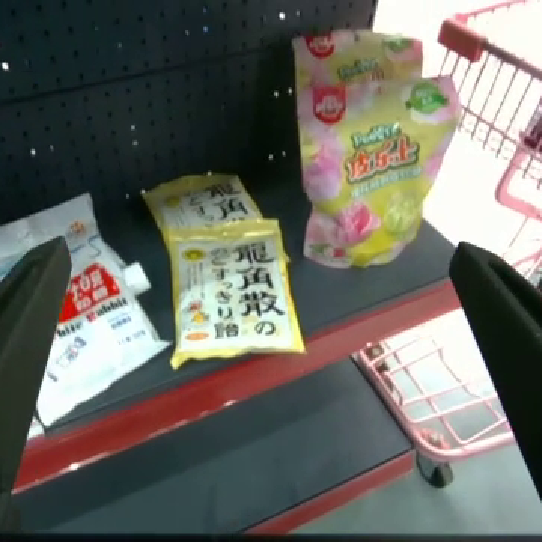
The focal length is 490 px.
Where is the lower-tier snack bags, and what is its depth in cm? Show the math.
Location: (231, 294)
Edges: (174, 298), (288, 283)
Span in pixels = √((288 − 174)² + (298 − 283)²) = 115 px
Real span ≈ 12.2 cm
Depth = focal length × real span ÷ span in pixels = 490 × 12.2 ÷ 115 = 52.0 cm
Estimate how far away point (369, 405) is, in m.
0.897
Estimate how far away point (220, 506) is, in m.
0.784
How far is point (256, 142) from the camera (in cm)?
68.8
